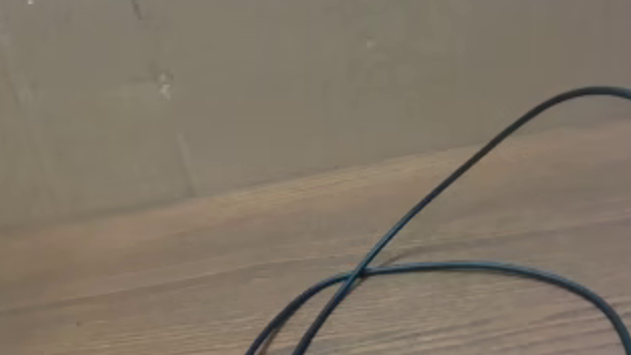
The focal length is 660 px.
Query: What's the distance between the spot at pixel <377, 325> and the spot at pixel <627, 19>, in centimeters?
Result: 36.0 centimeters
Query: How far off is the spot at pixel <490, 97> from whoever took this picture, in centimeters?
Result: 61.8 centimeters
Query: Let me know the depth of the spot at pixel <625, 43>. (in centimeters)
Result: 59.8 centimeters
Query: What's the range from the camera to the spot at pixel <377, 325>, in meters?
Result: 0.416 meters
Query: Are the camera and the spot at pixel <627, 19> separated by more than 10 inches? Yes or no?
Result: Yes
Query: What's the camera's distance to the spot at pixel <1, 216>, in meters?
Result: 0.675 meters
